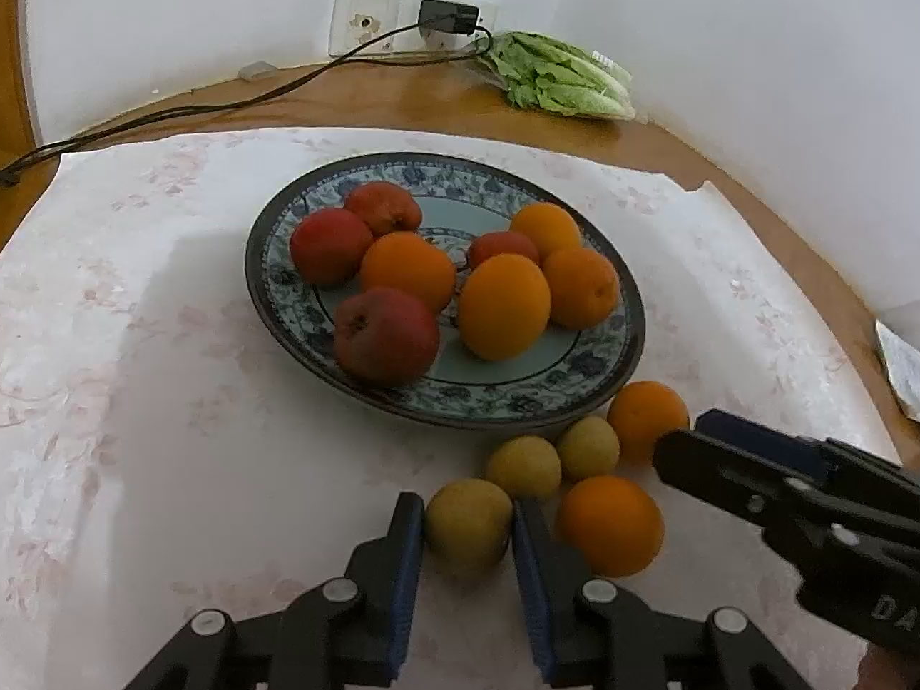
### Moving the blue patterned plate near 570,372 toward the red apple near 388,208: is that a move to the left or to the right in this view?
Left

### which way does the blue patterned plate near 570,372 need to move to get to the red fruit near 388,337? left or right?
Left

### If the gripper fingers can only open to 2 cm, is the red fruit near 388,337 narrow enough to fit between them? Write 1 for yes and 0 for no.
0

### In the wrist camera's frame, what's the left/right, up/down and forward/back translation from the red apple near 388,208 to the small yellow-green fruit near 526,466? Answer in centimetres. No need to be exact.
Right: 5 cm, down: 10 cm and back: 4 cm

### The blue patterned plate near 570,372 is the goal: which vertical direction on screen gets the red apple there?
Down

